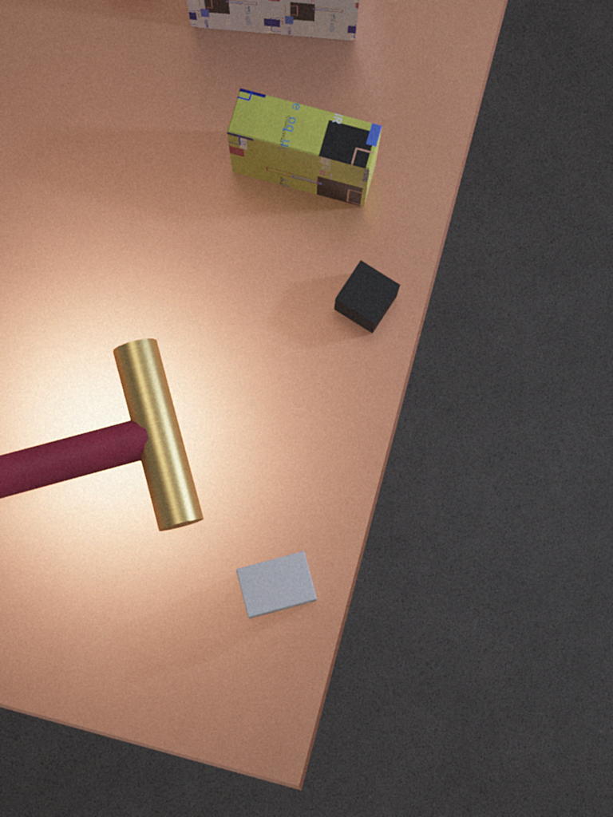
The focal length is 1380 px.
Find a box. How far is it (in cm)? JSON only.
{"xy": [302, 147], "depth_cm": 77.7}
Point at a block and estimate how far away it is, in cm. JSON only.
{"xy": [276, 585], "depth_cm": 76.6}
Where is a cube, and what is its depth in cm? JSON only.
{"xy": [366, 296], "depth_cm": 80.7}
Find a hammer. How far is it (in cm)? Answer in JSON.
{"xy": [121, 444], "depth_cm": 79.3}
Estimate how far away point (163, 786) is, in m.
1.648
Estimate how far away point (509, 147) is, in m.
1.784
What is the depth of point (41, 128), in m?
0.851
